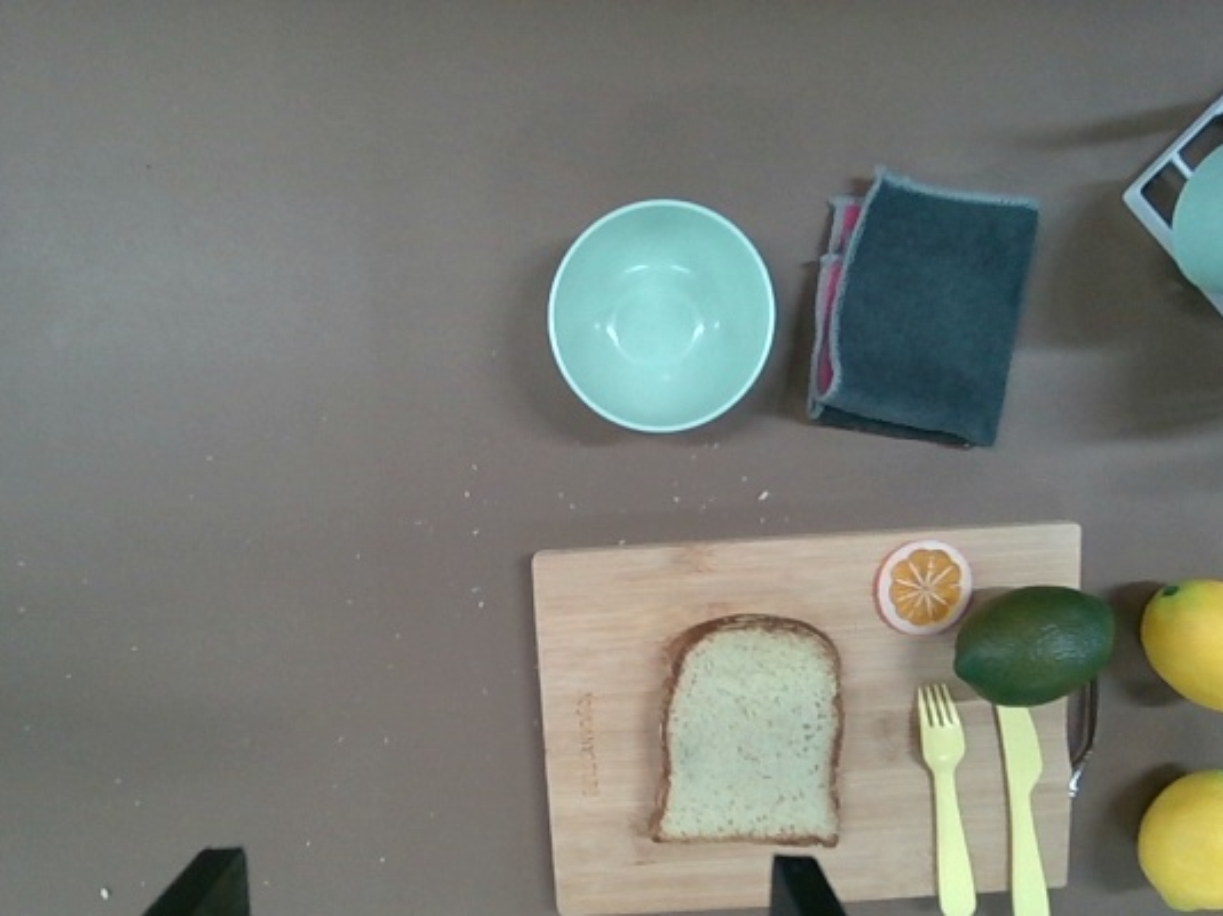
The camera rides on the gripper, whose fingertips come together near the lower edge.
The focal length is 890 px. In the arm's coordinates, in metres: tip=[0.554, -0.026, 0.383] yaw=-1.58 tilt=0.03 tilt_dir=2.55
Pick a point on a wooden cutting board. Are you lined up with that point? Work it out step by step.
Wooden cutting board: pixel (608, 605)
Spot straight below the gripper: (563, 564)
Error right in the image ≈ 0.026 m
Error up in the image ≈ -0.026 m
Image right, in the arm's axes = (cos(yaw), sin(yaw)) = (cos(-1.58), sin(-1.58)) = (-0.009, -1.000)
Image up, in the arm's axes = (-sin(yaw), cos(yaw)) = (1.000, -0.009)
Move = error right × image right + error up × image up = 0.026 × (-0.009, -1.000) + (-0.026) × (1.000, -0.009) = (-0.026, -0.026) m
Target = tip + move = (0.554, -0.026) + (-0.026, -0.026) = (0.528, -0.052) m
Length of the move = √((-0.026)² + (-0.026)²) = 0.037 m
Lined up (within 0.02 m)? 0.037 ≥ 0.02, so no
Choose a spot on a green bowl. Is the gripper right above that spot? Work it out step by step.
Green bowl: pixel (658, 291)
Spot straight below the gripper: (563, 564)
Error right in the image ≈ 0.056 m
Error up in the image ≈ 0.157 m
Image right, in the arm's axes = (cos(yaw), sin(yaw)) = (cos(-1.58), sin(-1.58)) = (-0.009, -1.000)
Image up, in the arm's axes = (-sin(yaw), cos(yaw)) = (1.000, -0.009)
Move = error right × image right + error up × image up = 0.056 × (-0.009, -1.000) + 0.157 × (1.000, -0.009) = (0.156, -0.057) m
Target = tip + move = (0.554, -0.026) + (0.156, -0.057) = (0.710, -0.083) m
Length of the move = √(0.156² + (-0.057)²) = 0.166 m
Lined up (within 0.02 m)? 0.166 ≥ 0.02, so no
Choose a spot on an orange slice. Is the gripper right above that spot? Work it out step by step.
Orange slice: pixel (924, 582)
Spot straight below the gripper: (563, 564)
Error right in the image ≈ 0.214 m
Error up in the image ≈ -0.012 m
Image right, in the arm's axes = (cos(yaw), sin(yaw)) = (cos(-1.58), sin(-1.58)) = (-0.009, -1.000)
Image up, in the arm's axes = (-sin(yaw), cos(yaw)) = (1.000, -0.009)
Move = error right × image right + error up × image up = 0.214 × (-0.009, -1.000) + (-0.012) × (1.000, -0.009) = (-0.014, -0.214) m
Target = tip + move = (0.554, -0.026) + (-0.014, -0.214) = (0.540, -0.240) m
Length of the move = √((-0.014)² + (-0.214)²) = 0.214 m
Lined up (within 0.02 m)? 0.214 ≥ 0.02, so no
